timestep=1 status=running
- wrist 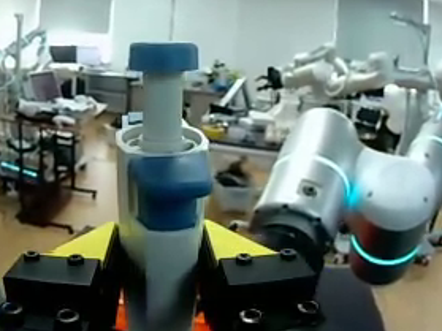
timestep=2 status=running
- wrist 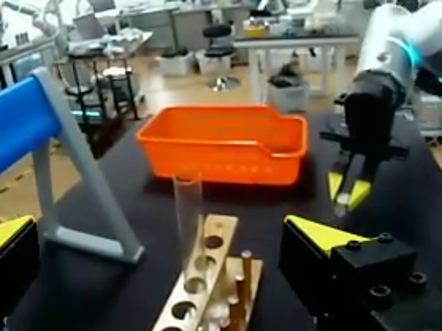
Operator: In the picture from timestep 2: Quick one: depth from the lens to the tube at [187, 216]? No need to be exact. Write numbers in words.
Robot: twenty-five centimetres
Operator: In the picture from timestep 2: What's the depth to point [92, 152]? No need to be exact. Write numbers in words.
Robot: two hundred twenty-seven centimetres
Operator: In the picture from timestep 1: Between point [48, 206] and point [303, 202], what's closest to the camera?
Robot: point [303, 202]
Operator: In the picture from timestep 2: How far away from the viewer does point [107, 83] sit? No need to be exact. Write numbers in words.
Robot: two hundred seventy-three centimetres
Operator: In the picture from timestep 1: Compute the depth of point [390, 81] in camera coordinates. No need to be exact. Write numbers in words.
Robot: one hundred forty-nine centimetres
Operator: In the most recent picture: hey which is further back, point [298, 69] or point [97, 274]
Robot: point [298, 69]
